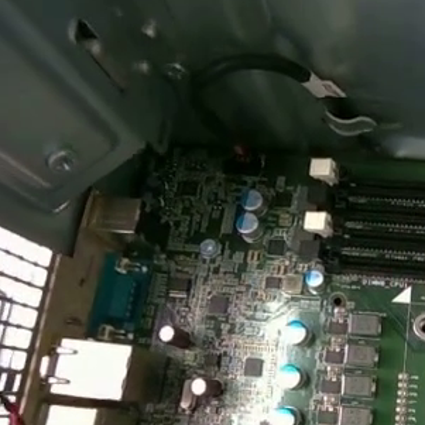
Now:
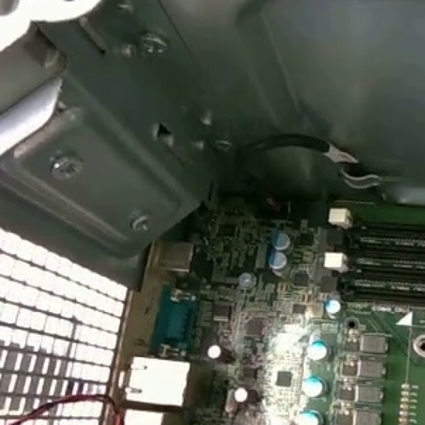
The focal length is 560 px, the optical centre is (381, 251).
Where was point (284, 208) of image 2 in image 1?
[256, 160]
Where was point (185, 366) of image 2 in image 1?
[126, 350]
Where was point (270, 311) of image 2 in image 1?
[238, 285]
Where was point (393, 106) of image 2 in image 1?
[391, 10]
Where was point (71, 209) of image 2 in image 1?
out of view
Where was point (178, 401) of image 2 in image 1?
[116, 394]
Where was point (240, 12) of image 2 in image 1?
out of view
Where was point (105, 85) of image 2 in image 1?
out of view
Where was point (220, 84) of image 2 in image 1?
out of view
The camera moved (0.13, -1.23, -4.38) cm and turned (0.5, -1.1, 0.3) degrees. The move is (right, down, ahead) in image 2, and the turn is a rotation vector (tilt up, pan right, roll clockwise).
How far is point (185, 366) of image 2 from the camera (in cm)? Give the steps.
Match in image 1: (126, 350)
Lens distortion: small
Corrected for the turn = (126, 350) rotated by (-0.5, 1.1, -0.3) degrees = (139, 355)
Parallax in x = 139 - 185 = -46 px
Pixels from centre = 139 - 381 = -242 px
Depth = (focal length × move right - pixels from centre × move ahead) / parallax = (560 × 0.13 - (-242) × (-4.38)) / (-46) = (72.8 - 1059.96) / (-46) = -987.16 / (-46) = 21.5 cm
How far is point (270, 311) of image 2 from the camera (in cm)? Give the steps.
Match in image 1: (238, 285)
Lens distortion: small
Corrected for the turn = (238, 285) rotated by (-0.5, 1.1, -0.3) degrees = (250, 290)
Parallax in y = 290 - 311 = -21 px
Pixels from centre = 290 - 251 = 39 px
Depth = (focal length × move down - pixels from centre × move ahead) / parallax = (560 × (-1.23) - 39 × (-4.38)) / (-21) = (-688.8 - (-170.82)) / (-21) = -517.98 / (-21) = 24.7 cm
